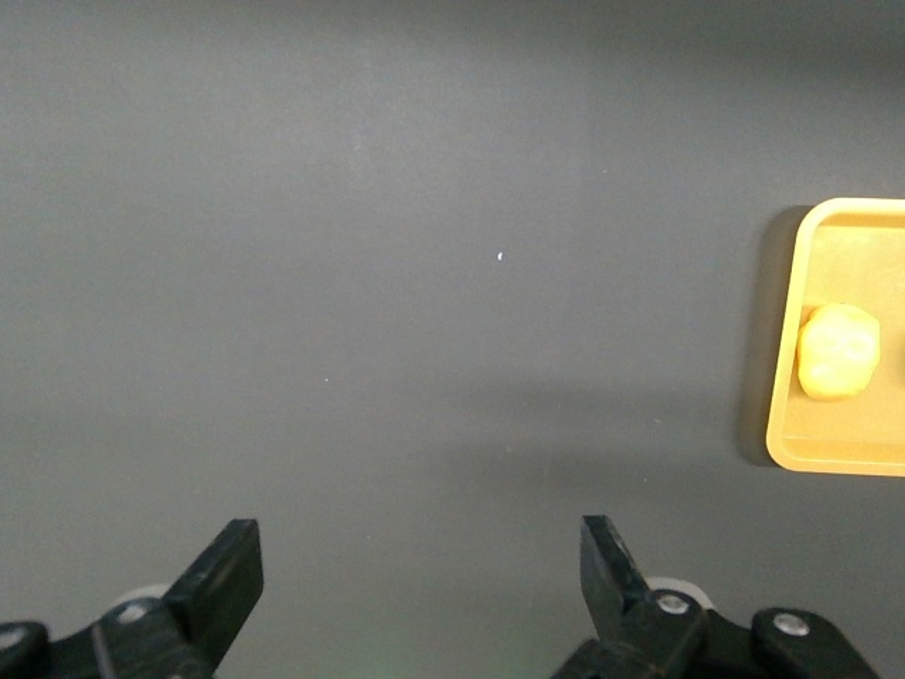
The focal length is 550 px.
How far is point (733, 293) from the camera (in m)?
0.537
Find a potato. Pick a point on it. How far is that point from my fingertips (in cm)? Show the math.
Where the fingertips would meet: pixel (422, 552), depth ≈ 16.4 cm
Potato: pixel (839, 351), depth ≈ 48.8 cm
Forward = object depth − fingertip depth = 48.8 − 16.4 = 32.4 cm
Right of the fingertips ≈ 35.4 cm
Down from the fingertips ≈ -5.7 cm
Total distance = √(forward² + right² + down²) = √(32.4² + 35.4² + (-5.7)²) = 48.3 cm
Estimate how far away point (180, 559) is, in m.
0.619
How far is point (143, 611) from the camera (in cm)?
10.5
